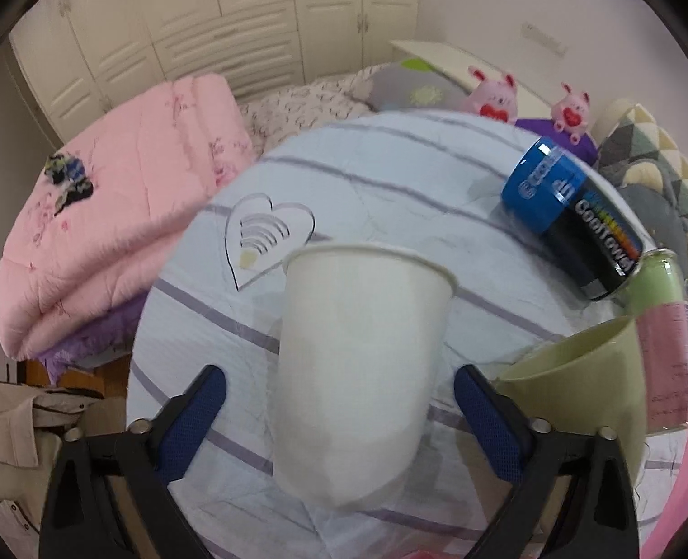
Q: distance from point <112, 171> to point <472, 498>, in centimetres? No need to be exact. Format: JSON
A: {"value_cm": 85}
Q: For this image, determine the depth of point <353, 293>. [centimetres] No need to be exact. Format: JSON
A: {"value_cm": 8}
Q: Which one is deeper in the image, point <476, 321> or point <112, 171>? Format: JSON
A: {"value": "point <112, 171>"}
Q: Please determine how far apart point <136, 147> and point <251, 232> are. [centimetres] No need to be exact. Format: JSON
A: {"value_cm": 69}
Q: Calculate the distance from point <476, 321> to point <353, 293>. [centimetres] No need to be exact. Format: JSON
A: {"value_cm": 10}
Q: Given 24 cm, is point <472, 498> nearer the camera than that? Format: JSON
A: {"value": true}
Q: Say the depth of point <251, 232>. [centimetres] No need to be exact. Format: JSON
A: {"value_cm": 17}
